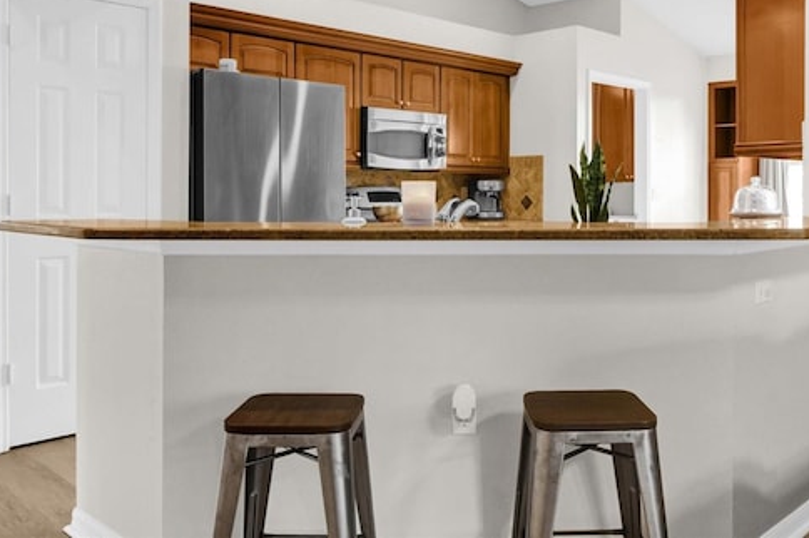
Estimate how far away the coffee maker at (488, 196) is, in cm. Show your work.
Edge pixels: (488, 178), (488, 220)
Actual span ≈ 33.2 cm
Span in pixels = 220 - 178 = 42 px
Focal length ≈ 800 px
Depth = focal length * actual span / span in pixels = 800 * 33.2 / 42 = 632.4 cm
